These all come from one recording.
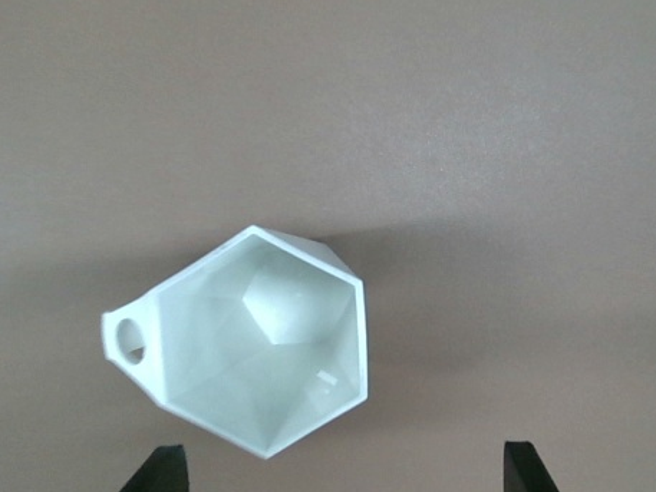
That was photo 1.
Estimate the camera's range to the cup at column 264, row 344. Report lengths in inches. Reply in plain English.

The cup at column 264, row 344 is at a depth of 11.7 in.

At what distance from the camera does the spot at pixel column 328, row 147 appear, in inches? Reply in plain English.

The distance between the lens and the spot at pixel column 328, row 147 is 11.8 in.

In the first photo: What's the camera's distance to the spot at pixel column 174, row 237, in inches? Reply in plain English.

The camera is separated from the spot at pixel column 174, row 237 by 12.3 in.

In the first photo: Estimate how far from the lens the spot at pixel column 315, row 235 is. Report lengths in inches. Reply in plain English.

The camera is separated from the spot at pixel column 315, row 235 by 12.0 in.

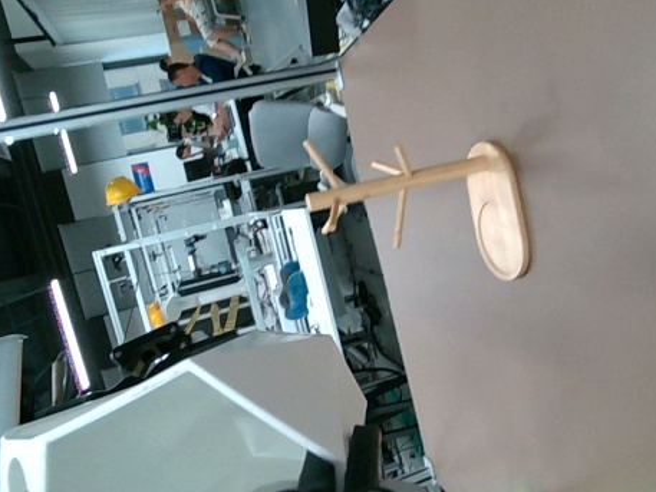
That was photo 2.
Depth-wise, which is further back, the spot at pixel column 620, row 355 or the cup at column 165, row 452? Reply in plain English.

Of the spot at pixel column 620, row 355 and the cup at column 165, row 452, the one farther from the camera is the spot at pixel column 620, row 355.

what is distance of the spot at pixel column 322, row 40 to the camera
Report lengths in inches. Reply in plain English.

The spot at pixel column 322, row 40 sits 52.6 in from the camera.

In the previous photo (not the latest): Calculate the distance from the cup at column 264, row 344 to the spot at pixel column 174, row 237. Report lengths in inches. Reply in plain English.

In the real scene, the cup at column 264, row 344 and the spot at pixel column 174, row 237 are separated by 3.0 in, point to point.

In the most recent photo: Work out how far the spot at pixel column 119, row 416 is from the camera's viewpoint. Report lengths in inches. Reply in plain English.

The spot at pixel column 119, row 416 sits 6.8 in from the camera.

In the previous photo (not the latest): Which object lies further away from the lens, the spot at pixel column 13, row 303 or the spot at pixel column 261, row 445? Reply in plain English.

Between the spot at pixel column 261, row 445 and the spot at pixel column 13, row 303, the one that lies farther from the camera is the spot at pixel column 13, row 303.

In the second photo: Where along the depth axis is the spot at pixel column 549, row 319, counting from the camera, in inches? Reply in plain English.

The spot at pixel column 549, row 319 sits 32.3 in from the camera.

